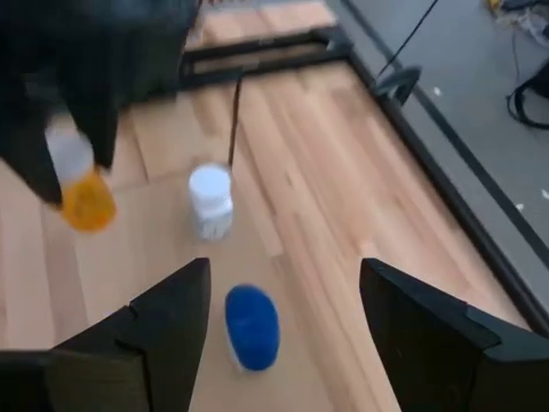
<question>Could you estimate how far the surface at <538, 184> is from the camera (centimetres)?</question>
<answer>It's about 173.0 cm away.</answer>
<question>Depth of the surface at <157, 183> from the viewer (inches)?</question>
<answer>Close to 17.4 in.</answer>
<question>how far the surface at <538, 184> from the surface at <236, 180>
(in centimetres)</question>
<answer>Best guess: 173.6 cm.</answer>
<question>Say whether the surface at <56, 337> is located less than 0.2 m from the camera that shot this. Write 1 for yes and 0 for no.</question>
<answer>0</answer>
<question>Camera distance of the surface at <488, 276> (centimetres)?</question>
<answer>I'd estimate 49.7 cm.</answer>
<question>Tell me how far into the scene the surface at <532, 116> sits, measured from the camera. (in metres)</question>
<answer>1.948 m or so.</answer>
